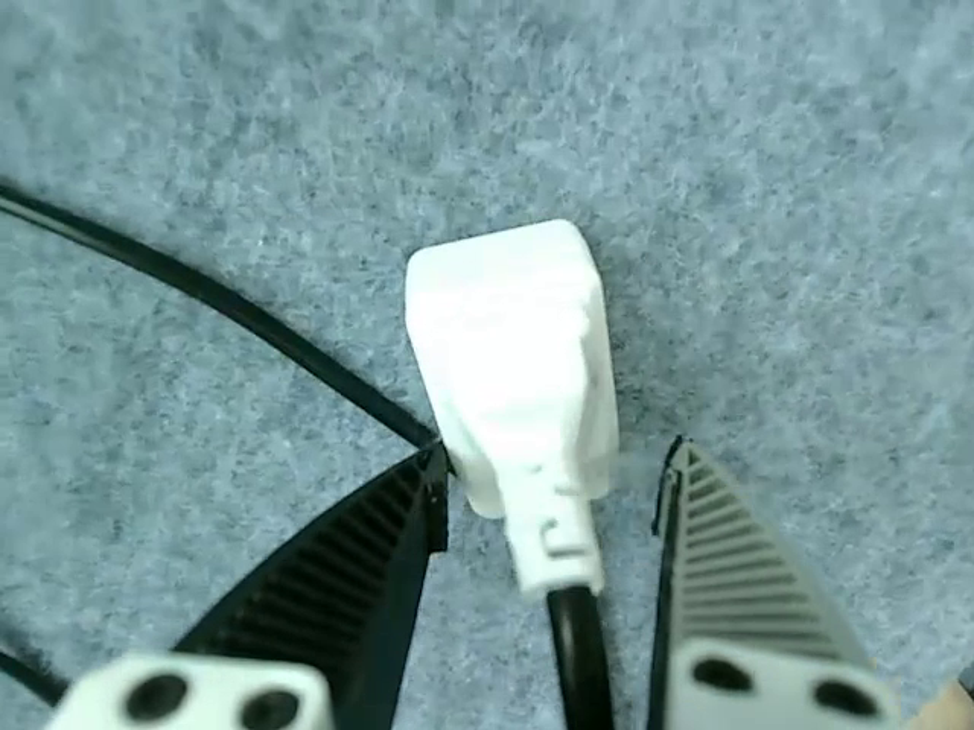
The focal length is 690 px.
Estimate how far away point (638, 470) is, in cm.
14.4
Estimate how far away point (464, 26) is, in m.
0.102
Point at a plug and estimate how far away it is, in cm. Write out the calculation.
Pixel: (506, 307)
Endpoints: (488, 234), (565, 586)
Span in pixels = √((565 − 488)² + (586 − 234)²) = 360 px
Actual span ≈ 5.7 cm
Distance from the camera = focal length × actual span / span in pixels = 690 × 5.7 / 360 = 10.9 cm
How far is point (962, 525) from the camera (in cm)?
15.7
